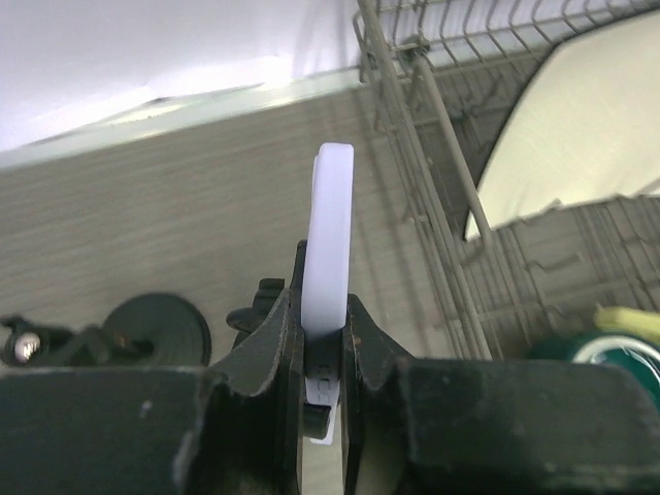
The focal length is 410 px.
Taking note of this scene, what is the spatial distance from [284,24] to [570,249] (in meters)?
0.378

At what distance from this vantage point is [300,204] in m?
0.436

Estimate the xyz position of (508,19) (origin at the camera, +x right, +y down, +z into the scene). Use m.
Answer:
(0.212, -0.274, 0.477)

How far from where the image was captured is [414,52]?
1.547ft

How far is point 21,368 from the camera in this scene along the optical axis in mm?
224

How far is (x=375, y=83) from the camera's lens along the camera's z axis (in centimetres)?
47.1

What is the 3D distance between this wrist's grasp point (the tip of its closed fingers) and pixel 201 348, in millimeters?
274

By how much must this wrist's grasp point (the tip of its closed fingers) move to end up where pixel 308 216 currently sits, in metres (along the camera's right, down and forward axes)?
(-0.020, -0.054, 0.284)

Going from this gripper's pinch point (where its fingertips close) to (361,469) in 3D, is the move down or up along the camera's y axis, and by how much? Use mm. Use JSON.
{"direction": "down", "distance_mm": 19}

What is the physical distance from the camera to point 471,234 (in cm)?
37.9

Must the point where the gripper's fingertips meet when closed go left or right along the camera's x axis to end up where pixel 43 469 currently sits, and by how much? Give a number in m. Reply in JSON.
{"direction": "left", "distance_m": 0.017}

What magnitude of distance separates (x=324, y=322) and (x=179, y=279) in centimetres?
34.7

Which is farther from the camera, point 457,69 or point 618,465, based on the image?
point 457,69

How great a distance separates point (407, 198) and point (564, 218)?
16.5 centimetres

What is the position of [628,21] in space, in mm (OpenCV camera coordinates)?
(153, -117, 206)

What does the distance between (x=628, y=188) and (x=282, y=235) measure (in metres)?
0.338

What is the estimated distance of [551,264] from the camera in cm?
41.1

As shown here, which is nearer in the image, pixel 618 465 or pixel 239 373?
pixel 618 465

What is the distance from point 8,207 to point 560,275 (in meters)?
0.591

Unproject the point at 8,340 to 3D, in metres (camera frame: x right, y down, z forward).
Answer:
(-0.184, 0.052, 0.228)

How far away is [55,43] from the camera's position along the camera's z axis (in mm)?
365

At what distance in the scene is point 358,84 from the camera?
1.580 feet

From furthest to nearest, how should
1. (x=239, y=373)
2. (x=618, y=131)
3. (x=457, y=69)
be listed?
(x=457, y=69) → (x=618, y=131) → (x=239, y=373)

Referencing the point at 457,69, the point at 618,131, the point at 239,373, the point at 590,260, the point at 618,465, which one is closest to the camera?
the point at 618,465

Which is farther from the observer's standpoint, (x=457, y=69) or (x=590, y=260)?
(x=457, y=69)

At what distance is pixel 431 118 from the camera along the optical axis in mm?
456
